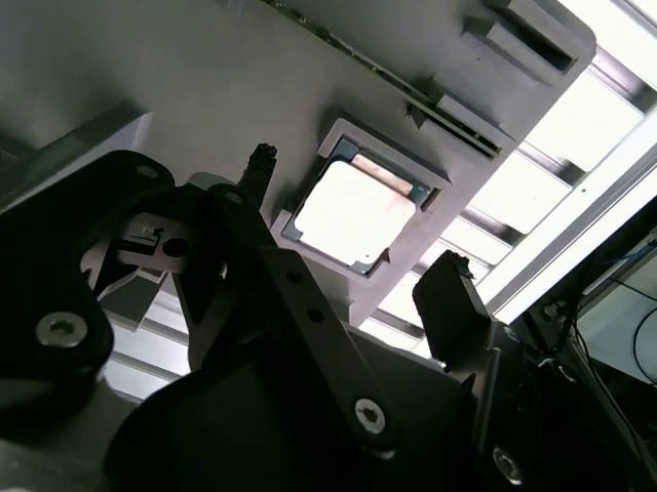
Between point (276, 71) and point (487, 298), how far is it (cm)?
About 16.5 centimetres apart.

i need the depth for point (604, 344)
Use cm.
It's 122.8 centimetres away.

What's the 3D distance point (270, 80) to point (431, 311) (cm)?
Looks like 10.9 centimetres.

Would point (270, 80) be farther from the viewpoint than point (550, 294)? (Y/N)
N

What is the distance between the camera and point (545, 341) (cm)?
I'd estimate 98.5 centimetres.

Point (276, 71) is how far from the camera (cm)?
Point (276, 71) sits about 16.1 centimetres away.

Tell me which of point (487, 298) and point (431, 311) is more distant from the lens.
Point (487, 298) is further away.

